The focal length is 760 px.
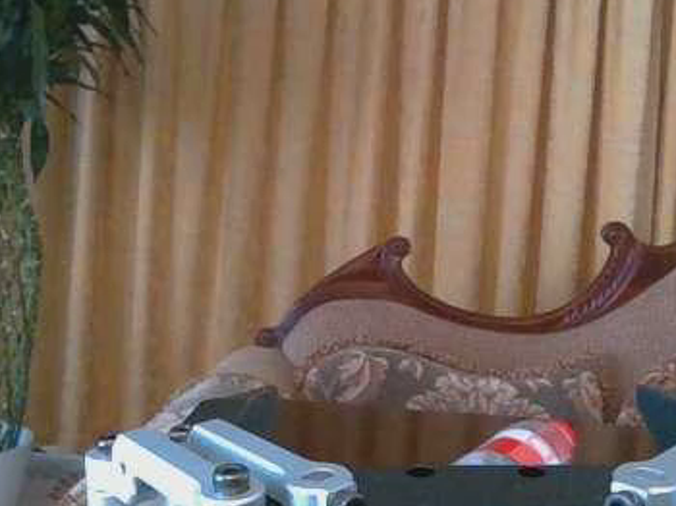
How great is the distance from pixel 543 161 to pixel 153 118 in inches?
50.18

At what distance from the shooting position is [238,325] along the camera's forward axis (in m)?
2.591

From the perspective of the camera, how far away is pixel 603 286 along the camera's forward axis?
1910mm

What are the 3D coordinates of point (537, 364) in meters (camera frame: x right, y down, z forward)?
(0.484, 0.268, 1.815)

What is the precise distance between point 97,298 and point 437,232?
113.0cm

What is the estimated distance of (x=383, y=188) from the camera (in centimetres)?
247.7

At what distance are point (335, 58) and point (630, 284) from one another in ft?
3.879

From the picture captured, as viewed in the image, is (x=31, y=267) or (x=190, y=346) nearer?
(x=31, y=267)

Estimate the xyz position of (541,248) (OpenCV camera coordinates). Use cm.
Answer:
(66.3, -1.7, 242.7)

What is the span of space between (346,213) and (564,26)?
36.39 inches

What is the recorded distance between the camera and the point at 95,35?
217.1cm

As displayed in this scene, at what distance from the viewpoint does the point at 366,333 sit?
1875 mm

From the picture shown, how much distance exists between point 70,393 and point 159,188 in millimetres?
732

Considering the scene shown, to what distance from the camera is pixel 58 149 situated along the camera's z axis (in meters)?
2.563

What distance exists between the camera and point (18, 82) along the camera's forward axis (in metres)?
1.866

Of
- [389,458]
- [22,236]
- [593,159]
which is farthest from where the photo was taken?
[593,159]

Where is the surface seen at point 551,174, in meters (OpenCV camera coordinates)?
(0.686, -0.252, 2.387)

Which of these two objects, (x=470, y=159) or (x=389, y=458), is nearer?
(x=389, y=458)

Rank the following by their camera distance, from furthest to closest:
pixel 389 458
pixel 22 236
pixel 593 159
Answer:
pixel 593 159 > pixel 22 236 > pixel 389 458

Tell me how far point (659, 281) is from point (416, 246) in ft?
2.696

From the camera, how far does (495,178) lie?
2430 mm

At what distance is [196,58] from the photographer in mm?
2508

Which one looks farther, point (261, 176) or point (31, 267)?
point (261, 176)
